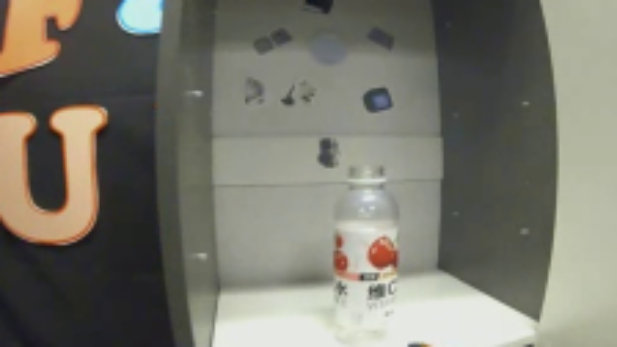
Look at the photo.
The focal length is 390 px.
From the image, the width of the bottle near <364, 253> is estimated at 6.3 cm.
